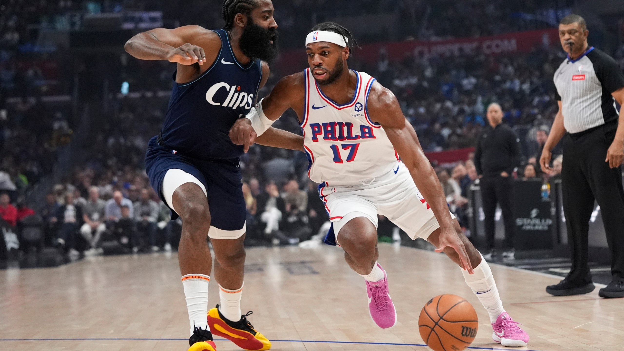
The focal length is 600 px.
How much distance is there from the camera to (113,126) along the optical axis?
69.4ft

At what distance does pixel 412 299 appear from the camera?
551 centimetres

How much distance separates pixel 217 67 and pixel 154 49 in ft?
1.54

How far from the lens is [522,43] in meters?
21.5

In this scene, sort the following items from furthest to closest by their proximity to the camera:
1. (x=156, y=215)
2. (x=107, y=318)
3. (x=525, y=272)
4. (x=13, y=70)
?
(x=13, y=70) → (x=156, y=215) → (x=525, y=272) → (x=107, y=318)

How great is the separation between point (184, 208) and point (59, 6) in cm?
2304

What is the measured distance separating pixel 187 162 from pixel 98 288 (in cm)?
426

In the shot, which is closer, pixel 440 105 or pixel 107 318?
pixel 107 318

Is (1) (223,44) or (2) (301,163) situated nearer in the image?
(1) (223,44)

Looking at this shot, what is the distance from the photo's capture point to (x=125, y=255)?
42.5 feet

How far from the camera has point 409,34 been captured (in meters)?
23.6

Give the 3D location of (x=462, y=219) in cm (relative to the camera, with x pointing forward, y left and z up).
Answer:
(1184, -297, -87)

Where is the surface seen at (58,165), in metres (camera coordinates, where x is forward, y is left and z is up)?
(19.20, 8.13, 0.31)

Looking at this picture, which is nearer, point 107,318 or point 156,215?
point 107,318

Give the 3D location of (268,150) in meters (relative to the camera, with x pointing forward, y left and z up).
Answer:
(19.38, 1.40, 0.82)

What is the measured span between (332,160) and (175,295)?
323 cm

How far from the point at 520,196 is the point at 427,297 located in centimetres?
404

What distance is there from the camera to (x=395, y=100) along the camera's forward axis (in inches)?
146

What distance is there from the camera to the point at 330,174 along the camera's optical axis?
4051 millimetres

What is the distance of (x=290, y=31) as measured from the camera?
917 inches

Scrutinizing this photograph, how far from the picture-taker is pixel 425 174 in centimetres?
342

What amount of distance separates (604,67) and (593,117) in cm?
42

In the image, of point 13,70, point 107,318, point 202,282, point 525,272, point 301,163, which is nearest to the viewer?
point 202,282
